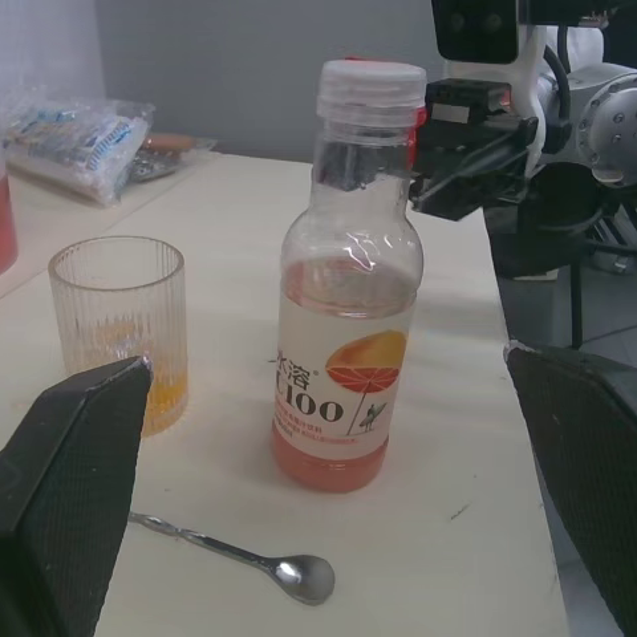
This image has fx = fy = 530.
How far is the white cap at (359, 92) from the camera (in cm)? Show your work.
Real size ≈ 3.9 cm
Edge pixels: (320, 89), (424, 98)
Apparent size = √((424 − 320)² + (98 − 89)²) = 104 px
Distance = focal length × real size / apparent size = 530 × 3.9 / 104 = 19.9 cm
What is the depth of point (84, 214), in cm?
56.3
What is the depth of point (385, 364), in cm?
22.9
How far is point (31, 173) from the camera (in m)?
0.631
